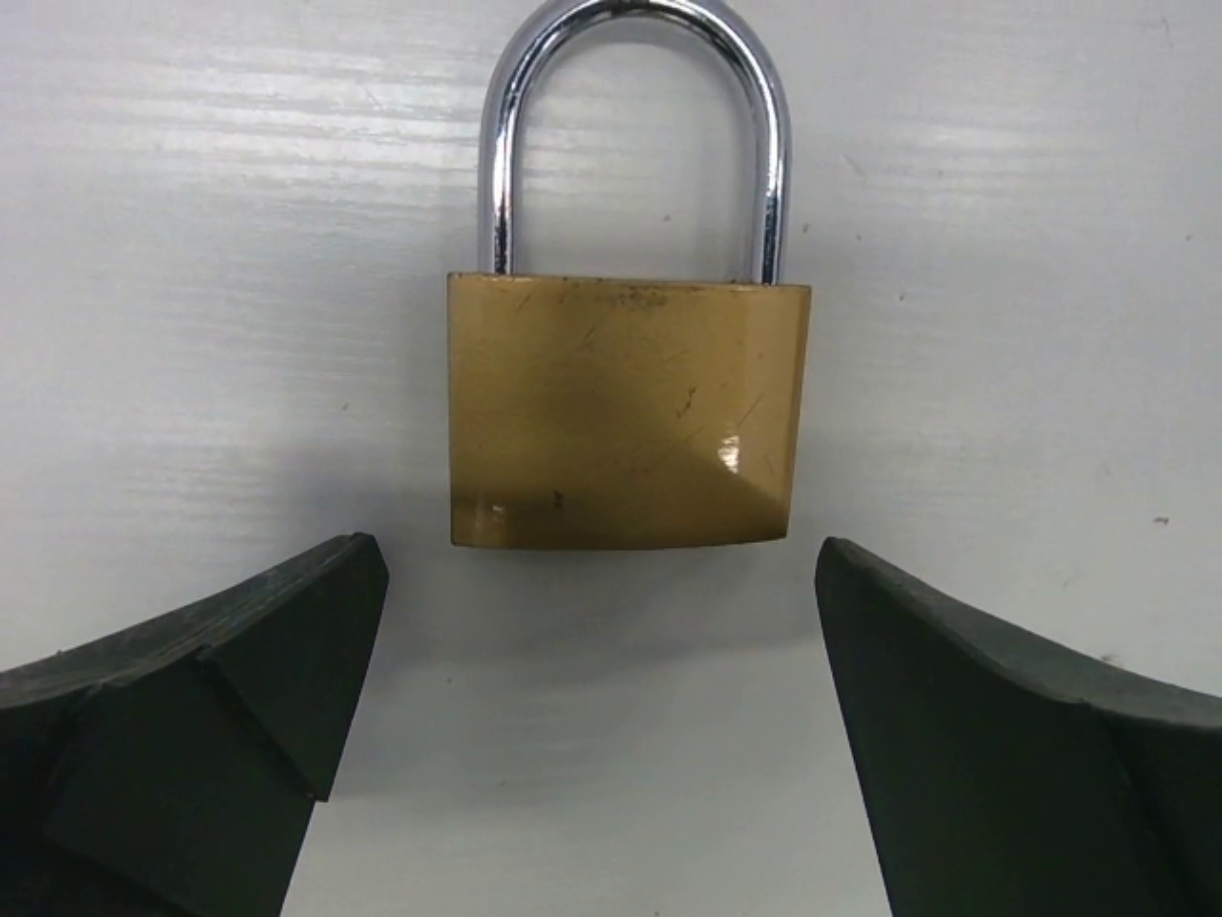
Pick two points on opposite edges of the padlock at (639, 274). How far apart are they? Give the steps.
Physical size ≈ 6.1 cm
Edge pixels: (453, 274), (779, 274)
Size in the image = 779 − 453 = 326 px
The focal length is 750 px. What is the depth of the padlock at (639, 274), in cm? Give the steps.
Distance = focal length × physical size / size in the image = 750 × 6.1 / 326 = 14.0 cm
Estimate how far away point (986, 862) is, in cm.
8.1
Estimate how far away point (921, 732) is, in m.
0.098
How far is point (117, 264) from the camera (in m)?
0.132
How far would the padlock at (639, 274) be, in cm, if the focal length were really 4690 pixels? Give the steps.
Distance = focal length × physical size / size in the image = 4690 × 6.1 / 326 = 87.8 cm
